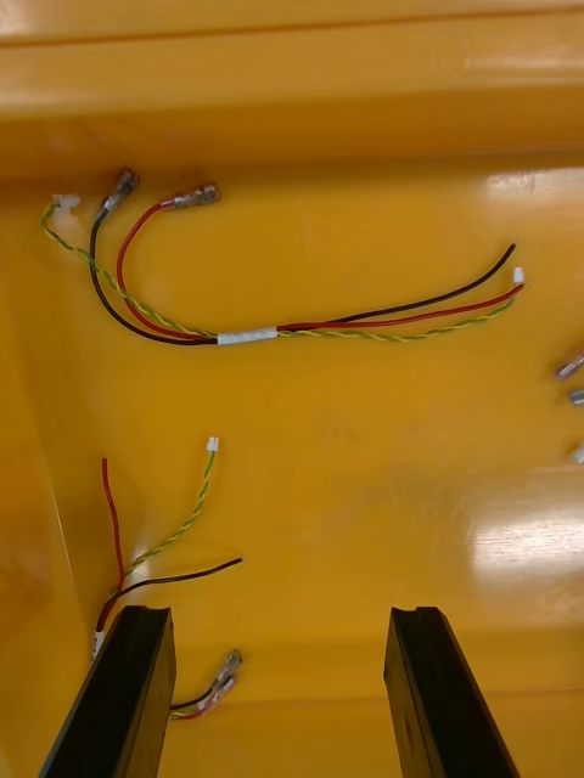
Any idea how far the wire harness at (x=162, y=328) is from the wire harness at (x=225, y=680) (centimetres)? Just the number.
18.6
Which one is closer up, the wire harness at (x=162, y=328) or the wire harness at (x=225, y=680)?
wire harness at (x=162, y=328)
